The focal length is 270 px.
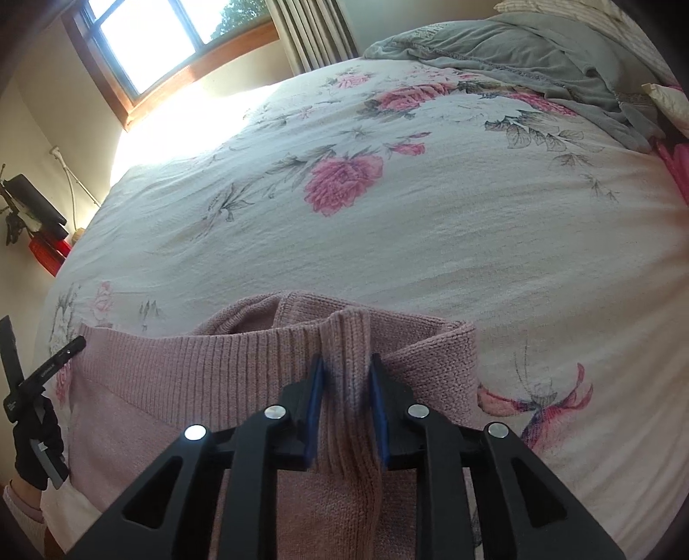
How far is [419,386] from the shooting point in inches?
4.22

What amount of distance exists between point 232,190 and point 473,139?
0.950ft

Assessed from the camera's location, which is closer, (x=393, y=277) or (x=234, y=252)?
(x=393, y=277)

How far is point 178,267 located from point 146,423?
18.9 cm

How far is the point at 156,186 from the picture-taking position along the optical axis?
44.0cm

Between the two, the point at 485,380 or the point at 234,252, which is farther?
the point at 234,252

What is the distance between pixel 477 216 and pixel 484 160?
6.3 centimetres

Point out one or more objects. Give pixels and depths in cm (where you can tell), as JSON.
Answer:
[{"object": "sweater", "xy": [172, 387], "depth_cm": 17.3}, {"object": "bright pink cloth", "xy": [680, 168]}, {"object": "grey blanket", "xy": [516, 56]}]

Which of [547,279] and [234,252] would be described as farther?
[234,252]

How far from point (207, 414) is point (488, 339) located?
18.7 centimetres

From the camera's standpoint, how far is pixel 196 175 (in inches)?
15.69

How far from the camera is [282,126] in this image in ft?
1.356

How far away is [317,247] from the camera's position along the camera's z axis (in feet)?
0.669

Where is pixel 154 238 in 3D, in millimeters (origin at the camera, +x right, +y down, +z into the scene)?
(-302, -88, 337)

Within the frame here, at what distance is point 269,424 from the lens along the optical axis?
0.071 meters

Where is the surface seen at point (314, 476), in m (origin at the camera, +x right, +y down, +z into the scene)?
(-0.015, 0.093, 0.112)

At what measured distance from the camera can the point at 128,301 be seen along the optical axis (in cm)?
28.8

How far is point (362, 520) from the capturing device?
9.4 centimetres
